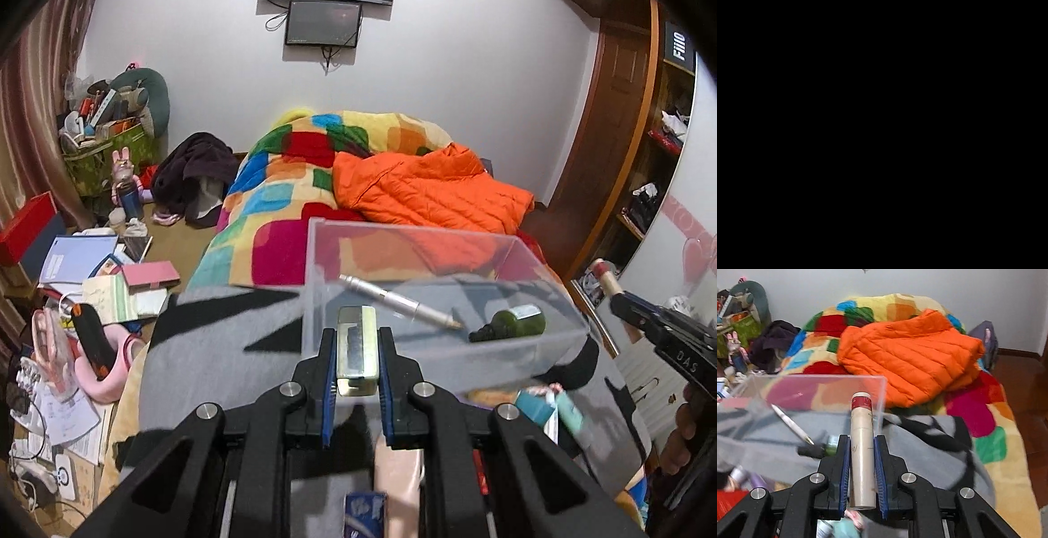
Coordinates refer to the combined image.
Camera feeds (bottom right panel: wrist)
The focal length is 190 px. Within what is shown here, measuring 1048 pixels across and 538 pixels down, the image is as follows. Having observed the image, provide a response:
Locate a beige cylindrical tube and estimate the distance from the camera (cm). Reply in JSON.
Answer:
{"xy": [862, 452], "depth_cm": 11.0}

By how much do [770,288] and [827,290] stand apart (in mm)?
597

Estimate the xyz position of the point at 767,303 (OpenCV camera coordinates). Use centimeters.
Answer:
(-107.0, -95.6, 138.4)

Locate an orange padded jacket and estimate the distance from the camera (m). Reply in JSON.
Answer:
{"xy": [912, 363], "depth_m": 0.495}

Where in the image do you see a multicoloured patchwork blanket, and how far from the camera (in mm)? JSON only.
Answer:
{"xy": [981, 412], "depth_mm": 487}

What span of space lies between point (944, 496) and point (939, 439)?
193mm

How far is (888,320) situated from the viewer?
0.816 metres

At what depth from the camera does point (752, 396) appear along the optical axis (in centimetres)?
29.7

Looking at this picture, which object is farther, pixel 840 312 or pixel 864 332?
pixel 840 312

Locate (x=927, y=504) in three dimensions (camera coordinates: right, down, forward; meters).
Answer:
(0.018, 0.037, 0.062)

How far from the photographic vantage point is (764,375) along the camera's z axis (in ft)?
0.969

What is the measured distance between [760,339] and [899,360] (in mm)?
840

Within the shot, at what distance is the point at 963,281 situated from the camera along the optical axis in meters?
1.339

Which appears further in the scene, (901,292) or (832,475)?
(901,292)

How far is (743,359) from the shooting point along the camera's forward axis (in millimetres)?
953

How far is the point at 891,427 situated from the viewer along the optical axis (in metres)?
0.284

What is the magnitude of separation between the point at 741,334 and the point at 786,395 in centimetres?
153.2

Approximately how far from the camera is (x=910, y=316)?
0.805 m

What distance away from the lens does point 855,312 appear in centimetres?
81.4

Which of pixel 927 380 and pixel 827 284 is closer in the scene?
pixel 927 380
